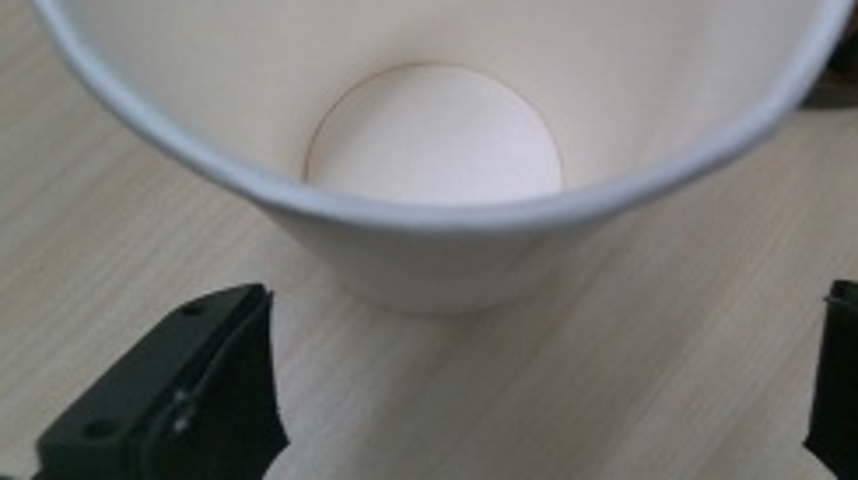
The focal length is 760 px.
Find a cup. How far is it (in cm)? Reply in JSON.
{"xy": [450, 50], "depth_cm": 18.0}
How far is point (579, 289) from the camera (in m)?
0.177
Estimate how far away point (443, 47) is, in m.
0.179
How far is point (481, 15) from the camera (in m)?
0.165
